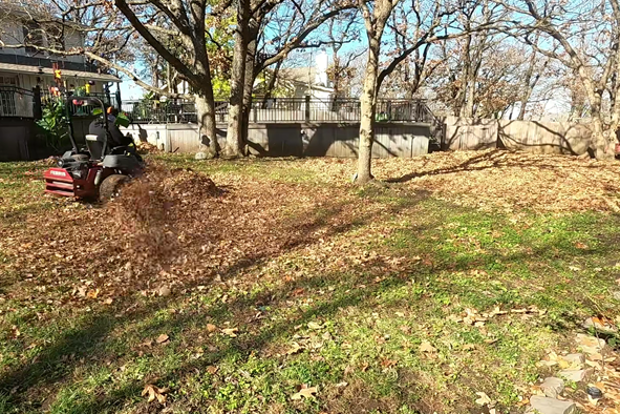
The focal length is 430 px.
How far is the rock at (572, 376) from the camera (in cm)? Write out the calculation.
Edges: (558, 374), (590, 374)
Real span ≈ 23.3 cm
Apparent span = 590 − 558 = 32 px
Depth = focal length × real span / apparent span = 430 × 23.3 / 32 = 313.1 cm
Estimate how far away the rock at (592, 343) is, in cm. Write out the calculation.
Edges: (575, 339), (605, 346)
Real span ≈ 25.5 cm
Apparent span = √((605 − 575)² + (346 − 339)²) = 31 px
Depth = focal length × real span / apparent span = 430 × 25.5 / 31 = 353.7 cm
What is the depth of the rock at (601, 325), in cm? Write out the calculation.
Edges: (584, 321), (617, 330)
Real span ≈ 29.9 cm
Apparent span = √((617 − 584)² + (330 − 321)²) = 34 px
Depth = focal length × real span / apparent span = 430 × 29.9 / 34 = 378.1 cm
